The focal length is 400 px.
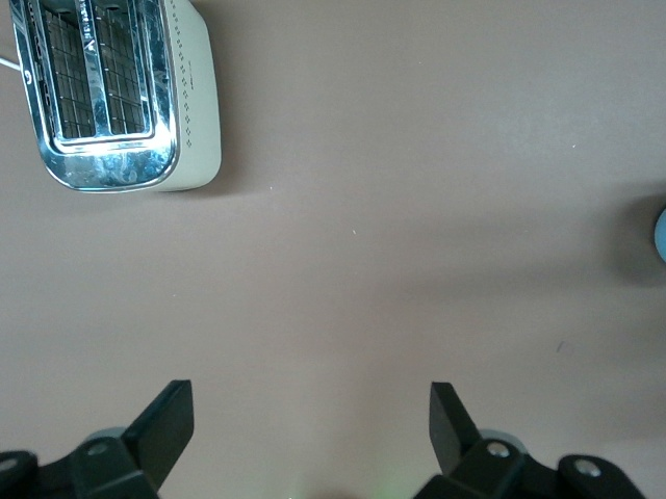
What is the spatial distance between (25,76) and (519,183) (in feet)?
2.036

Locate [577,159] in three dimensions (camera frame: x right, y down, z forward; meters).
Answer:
(0.351, -0.138, 0.583)

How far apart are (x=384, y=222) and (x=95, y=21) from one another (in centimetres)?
41.8

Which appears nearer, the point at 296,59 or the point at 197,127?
the point at 197,127

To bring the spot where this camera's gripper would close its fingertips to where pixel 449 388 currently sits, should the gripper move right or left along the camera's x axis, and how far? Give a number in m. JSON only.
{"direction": "right", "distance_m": 0.050}

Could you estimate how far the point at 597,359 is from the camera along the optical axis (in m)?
0.625

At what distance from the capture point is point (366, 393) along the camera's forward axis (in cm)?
64.0

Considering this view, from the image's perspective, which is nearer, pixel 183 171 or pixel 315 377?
pixel 183 171

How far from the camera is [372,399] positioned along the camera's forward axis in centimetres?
64.1

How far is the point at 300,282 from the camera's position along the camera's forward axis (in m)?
0.617

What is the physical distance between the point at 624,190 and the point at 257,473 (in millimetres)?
724

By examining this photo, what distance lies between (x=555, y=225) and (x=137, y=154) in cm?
56.6

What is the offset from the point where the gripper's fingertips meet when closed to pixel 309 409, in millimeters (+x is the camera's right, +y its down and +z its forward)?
(-33, 187, 482)

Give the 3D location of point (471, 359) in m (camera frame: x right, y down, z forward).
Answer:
(0.212, 0.165, 0.629)

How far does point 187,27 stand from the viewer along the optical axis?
464 mm

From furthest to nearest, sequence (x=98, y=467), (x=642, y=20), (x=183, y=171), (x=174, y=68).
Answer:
1. (x=642, y=20)
2. (x=183, y=171)
3. (x=174, y=68)
4. (x=98, y=467)

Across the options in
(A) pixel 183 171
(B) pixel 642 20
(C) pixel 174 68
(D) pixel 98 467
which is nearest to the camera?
(D) pixel 98 467

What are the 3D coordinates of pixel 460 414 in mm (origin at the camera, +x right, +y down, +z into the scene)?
(38, 49, 124)

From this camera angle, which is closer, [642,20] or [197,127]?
[197,127]

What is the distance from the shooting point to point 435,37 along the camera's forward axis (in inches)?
22.20

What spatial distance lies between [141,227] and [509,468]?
62.2 centimetres

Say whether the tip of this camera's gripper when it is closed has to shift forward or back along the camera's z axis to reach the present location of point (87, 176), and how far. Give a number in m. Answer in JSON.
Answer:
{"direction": "forward", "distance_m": 0.263}

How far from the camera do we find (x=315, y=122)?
58.3cm

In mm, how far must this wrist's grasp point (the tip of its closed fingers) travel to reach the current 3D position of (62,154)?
419

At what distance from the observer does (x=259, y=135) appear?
1.925ft

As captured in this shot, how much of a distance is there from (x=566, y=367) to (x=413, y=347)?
24.3cm

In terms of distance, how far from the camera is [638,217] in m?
0.592
